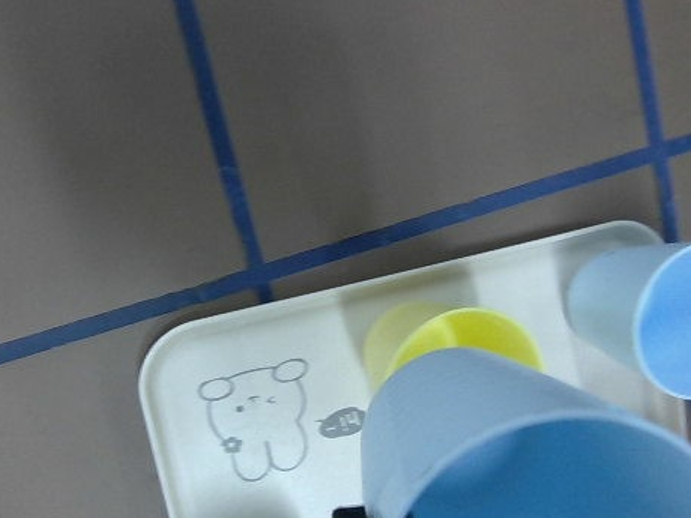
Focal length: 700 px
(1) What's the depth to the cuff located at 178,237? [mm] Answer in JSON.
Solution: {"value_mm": null}
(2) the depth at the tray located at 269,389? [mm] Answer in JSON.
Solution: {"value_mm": 371}
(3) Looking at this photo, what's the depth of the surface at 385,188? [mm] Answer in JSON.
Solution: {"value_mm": 378}
